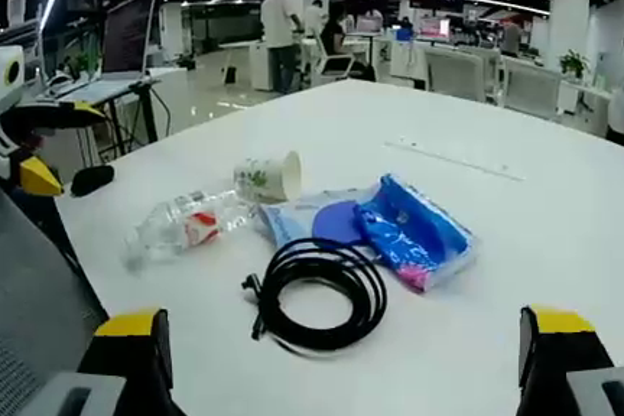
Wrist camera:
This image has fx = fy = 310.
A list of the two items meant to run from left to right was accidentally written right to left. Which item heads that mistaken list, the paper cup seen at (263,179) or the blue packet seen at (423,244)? The blue packet
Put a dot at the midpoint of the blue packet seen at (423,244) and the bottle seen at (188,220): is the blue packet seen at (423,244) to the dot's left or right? Right
